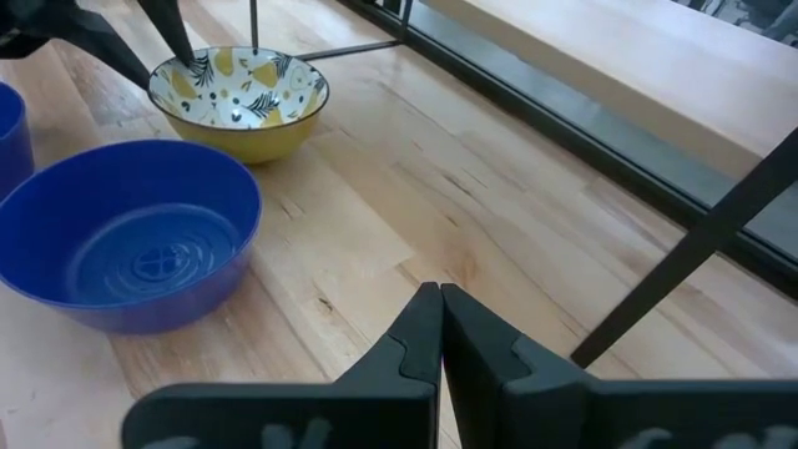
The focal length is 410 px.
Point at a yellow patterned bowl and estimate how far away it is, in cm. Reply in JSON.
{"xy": [242, 100], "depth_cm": 33.4}
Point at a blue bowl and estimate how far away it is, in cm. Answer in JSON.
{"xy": [129, 225], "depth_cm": 24.8}
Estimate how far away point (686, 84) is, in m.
0.171
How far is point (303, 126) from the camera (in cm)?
27.3
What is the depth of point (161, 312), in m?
0.187
